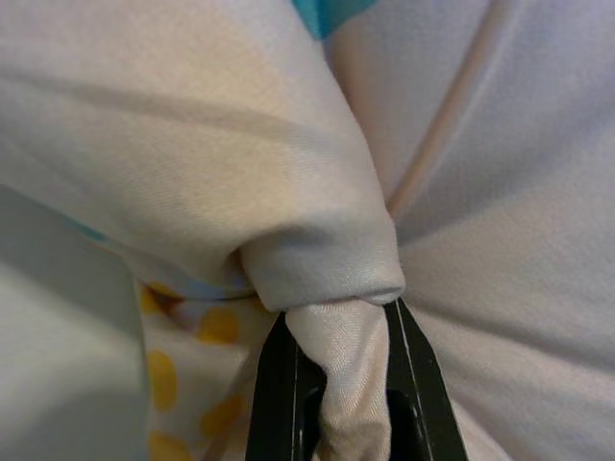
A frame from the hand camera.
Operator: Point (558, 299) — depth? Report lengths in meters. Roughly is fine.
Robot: 0.08
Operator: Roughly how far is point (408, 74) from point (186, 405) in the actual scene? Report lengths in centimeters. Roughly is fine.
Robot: 9
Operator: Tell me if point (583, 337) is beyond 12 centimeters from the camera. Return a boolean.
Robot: False
